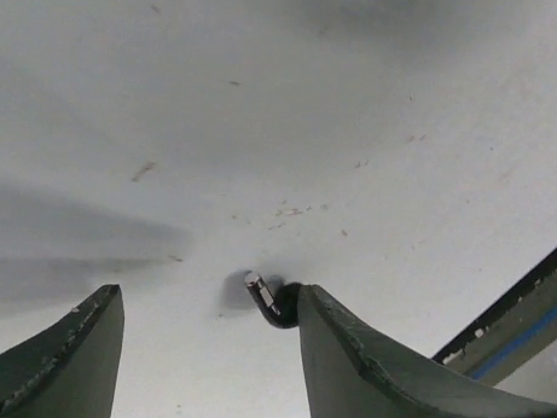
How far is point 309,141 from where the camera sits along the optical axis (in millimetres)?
145

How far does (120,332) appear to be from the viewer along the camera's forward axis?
0.426ft

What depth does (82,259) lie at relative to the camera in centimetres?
13.6

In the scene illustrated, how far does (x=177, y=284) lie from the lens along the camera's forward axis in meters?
0.163

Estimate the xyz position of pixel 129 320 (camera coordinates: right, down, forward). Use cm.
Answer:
(-4.9, 3.7, 16.5)

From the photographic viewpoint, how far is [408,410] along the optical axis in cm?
6.5

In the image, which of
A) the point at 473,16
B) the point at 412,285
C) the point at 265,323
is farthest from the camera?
the point at 412,285

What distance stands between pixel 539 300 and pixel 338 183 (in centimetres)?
23.0

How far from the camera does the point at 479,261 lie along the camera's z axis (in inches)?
10.18

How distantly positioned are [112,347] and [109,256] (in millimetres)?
27

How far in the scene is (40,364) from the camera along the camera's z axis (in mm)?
82

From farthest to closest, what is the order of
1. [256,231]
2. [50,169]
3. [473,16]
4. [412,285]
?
[412,285]
[256,231]
[473,16]
[50,169]

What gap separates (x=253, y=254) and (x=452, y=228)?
0.307ft

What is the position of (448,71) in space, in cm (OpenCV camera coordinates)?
(4.6, -3.8, 15.1)

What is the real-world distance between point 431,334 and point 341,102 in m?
0.205

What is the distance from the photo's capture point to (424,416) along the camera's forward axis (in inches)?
2.36

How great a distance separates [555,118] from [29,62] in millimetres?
176

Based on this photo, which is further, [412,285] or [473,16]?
[412,285]

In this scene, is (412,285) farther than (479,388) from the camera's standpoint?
Yes

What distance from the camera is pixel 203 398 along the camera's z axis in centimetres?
23.4

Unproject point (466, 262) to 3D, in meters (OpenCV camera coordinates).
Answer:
(0.087, 0.025, 0.253)

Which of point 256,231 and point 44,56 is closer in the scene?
point 44,56

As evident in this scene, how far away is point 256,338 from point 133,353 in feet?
0.180
